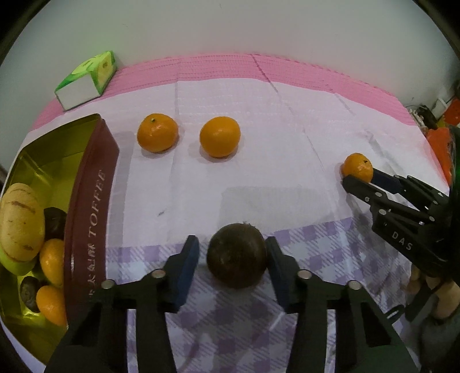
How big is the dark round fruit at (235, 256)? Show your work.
Actual size ≈ 3.7 cm
Opposite edges: (206, 256), (266, 256)
Apparent size = 266 − 206 = 60 px
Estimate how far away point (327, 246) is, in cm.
13.3
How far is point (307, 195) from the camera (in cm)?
15.4
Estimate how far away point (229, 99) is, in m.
0.214
